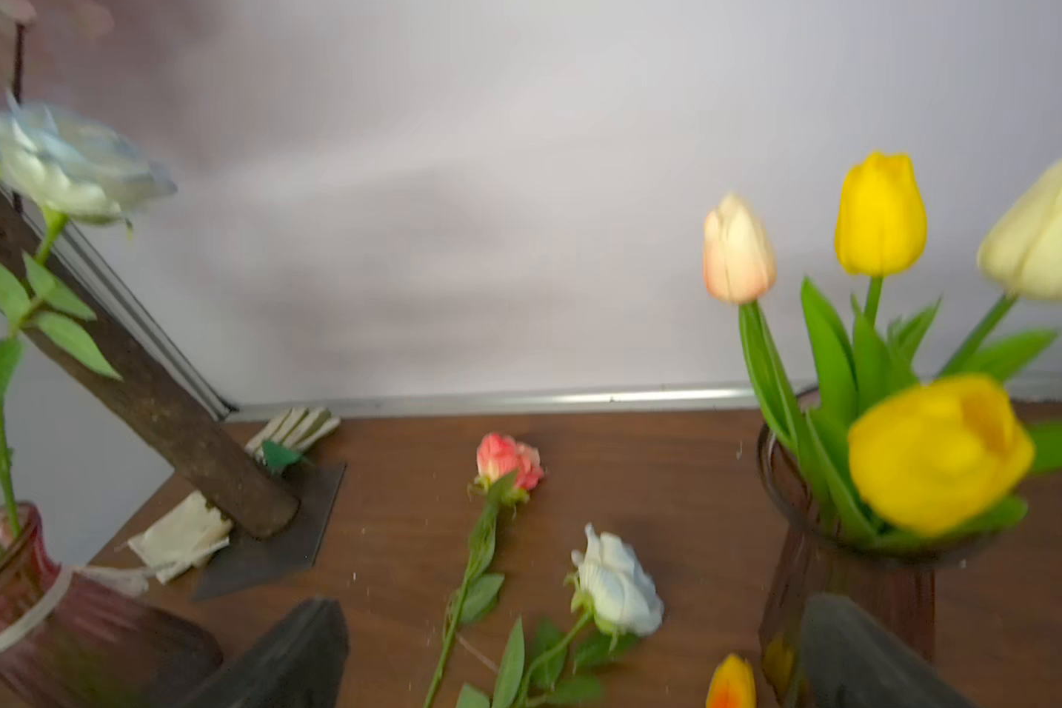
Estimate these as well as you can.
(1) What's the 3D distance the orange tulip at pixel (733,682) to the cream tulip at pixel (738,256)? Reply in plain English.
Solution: Around 28.3 cm.
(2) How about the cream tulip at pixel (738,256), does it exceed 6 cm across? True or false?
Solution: False.
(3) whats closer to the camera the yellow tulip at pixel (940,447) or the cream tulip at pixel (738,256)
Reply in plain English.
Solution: The closer one is the yellow tulip.
